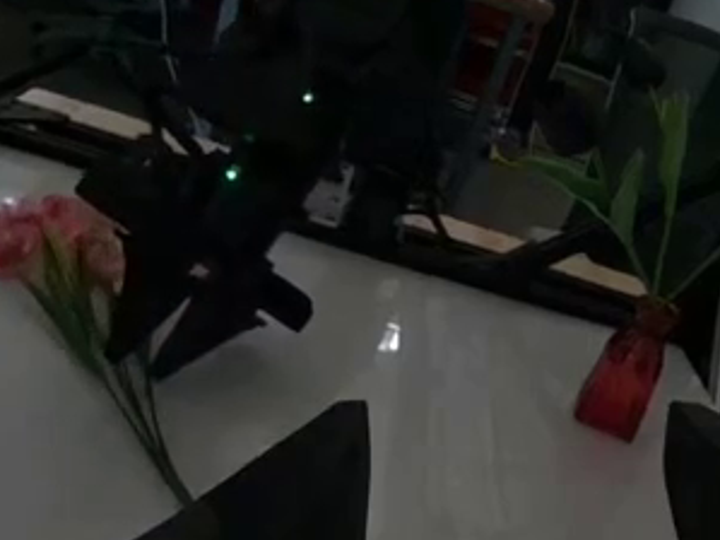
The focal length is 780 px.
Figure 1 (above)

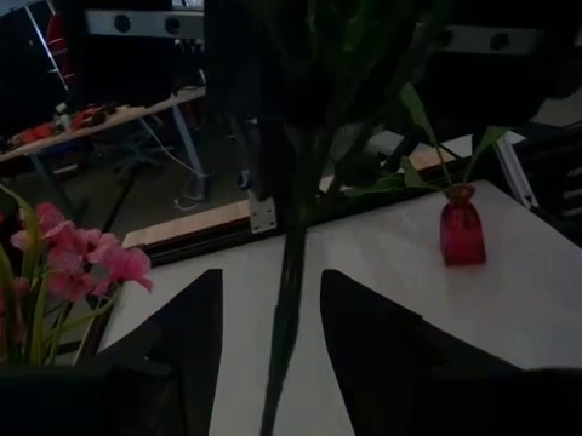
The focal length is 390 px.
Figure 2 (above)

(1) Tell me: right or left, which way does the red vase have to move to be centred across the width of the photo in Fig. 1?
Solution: left
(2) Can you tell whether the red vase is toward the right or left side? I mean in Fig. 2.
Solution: right
